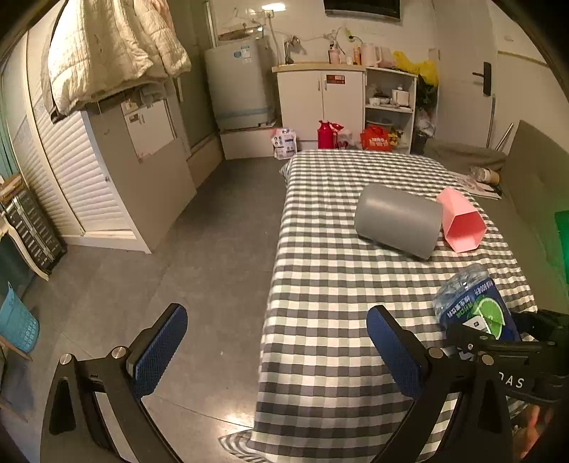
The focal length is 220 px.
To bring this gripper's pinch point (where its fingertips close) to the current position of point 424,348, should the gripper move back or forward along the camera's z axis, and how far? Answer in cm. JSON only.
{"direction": "back", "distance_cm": 6.5}

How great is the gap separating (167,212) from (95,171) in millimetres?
515

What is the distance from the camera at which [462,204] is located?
0.212 meters

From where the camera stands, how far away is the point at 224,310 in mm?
794

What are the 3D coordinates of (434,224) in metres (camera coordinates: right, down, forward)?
(0.169, -0.021, 0.190)

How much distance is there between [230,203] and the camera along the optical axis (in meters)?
1.317

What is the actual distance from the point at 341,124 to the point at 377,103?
0.422m

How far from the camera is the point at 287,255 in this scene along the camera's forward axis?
26.3 cm

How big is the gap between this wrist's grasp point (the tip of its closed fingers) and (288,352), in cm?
8.0

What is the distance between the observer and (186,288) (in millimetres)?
881

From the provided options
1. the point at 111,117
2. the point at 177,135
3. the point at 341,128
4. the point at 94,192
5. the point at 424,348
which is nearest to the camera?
the point at 424,348

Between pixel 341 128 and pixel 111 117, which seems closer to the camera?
pixel 111 117

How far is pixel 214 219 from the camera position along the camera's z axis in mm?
1217

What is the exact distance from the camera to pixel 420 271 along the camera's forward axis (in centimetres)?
22.0

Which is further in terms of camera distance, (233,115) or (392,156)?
(233,115)

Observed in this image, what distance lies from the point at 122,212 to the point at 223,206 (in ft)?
2.026

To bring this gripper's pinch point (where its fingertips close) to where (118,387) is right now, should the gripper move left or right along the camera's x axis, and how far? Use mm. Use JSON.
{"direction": "left", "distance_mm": 51}

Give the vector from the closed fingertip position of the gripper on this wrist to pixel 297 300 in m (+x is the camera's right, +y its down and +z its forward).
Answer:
(0.022, 0.023, 0.088)

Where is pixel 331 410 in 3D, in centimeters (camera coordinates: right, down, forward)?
(4.4, 13.4, 13.6)

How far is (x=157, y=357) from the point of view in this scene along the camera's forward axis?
7.1cm

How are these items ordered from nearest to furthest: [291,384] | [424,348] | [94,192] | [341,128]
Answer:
[424,348], [291,384], [94,192], [341,128]

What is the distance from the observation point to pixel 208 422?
1.603ft

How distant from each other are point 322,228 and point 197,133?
5.309 ft

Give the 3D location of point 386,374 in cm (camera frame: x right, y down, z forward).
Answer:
(9.5, 11.4, 14.9)

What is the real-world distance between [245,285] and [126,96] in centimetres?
104.8

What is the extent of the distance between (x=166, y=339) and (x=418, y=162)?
1.908ft

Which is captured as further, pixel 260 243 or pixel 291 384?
pixel 260 243
